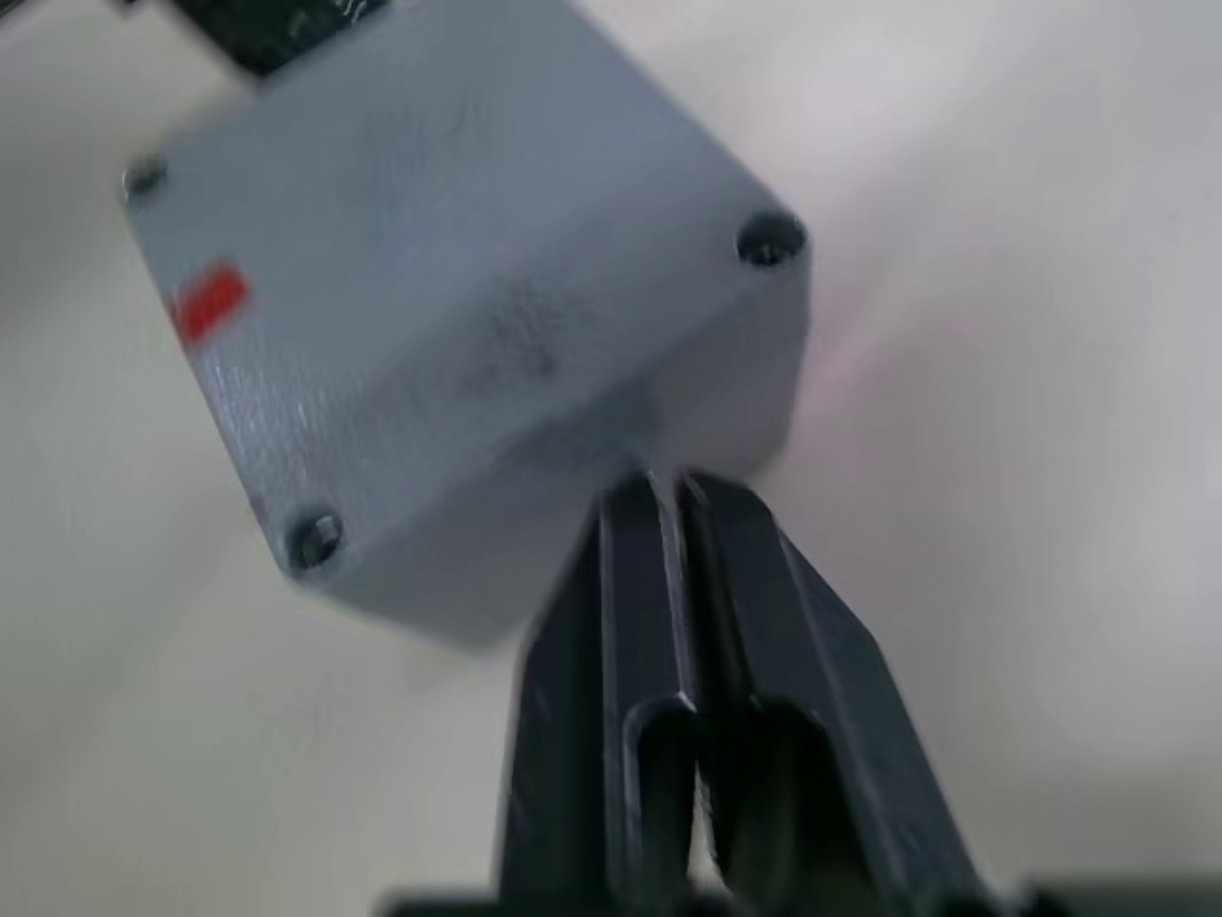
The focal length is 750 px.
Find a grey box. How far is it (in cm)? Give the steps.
Pixel: (451, 272)
Edges: (230, 451), (718, 149)
Apparent span = √((718 − 230)² + (451 − 149)²) = 574 px
Physical span ≈ 7.0 cm
Distance from the camera = focal length × physical span ÷ apparent span = 750 × 7.0 ÷ 574 = 9.1 cm
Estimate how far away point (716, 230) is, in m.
0.089
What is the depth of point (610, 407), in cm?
8.8
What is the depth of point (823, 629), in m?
0.069
